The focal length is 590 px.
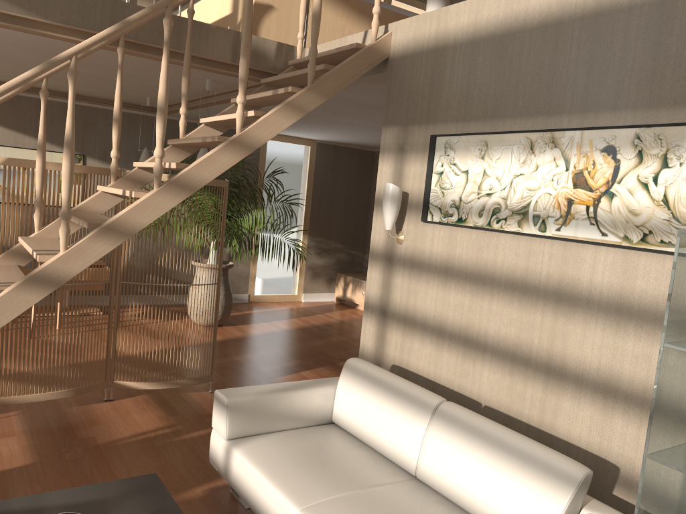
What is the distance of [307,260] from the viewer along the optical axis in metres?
8.88

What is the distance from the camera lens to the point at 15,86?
2.61 meters

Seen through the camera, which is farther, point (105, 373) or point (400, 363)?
point (105, 373)

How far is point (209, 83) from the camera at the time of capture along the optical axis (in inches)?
197

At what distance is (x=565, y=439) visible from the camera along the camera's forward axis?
8.50ft

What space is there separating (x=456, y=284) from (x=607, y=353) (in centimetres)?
90

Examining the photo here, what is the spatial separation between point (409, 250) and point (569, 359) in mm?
1180

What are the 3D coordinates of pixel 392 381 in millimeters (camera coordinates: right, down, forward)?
(242, 614, 2920)

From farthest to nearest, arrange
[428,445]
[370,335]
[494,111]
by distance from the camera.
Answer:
1. [370,335]
2. [494,111]
3. [428,445]

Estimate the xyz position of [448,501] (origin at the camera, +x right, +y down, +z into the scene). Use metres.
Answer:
(0.44, 1.01, 2.45)

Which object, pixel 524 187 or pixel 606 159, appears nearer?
pixel 606 159

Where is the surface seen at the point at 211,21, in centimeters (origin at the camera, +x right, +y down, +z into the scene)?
(-137, -244, 616)

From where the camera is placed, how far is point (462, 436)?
248 cm

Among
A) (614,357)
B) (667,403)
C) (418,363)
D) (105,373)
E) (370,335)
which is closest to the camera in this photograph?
(667,403)

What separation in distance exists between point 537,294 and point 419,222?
35.6 inches

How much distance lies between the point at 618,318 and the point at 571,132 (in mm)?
826

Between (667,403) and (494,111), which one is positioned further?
(494,111)

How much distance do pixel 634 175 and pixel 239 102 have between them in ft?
6.48

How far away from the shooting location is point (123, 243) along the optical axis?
414 centimetres

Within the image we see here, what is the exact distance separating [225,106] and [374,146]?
3.17m

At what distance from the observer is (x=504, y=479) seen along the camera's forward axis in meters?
2.26

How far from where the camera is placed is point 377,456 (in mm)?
2821

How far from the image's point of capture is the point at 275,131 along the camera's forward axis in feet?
10.9
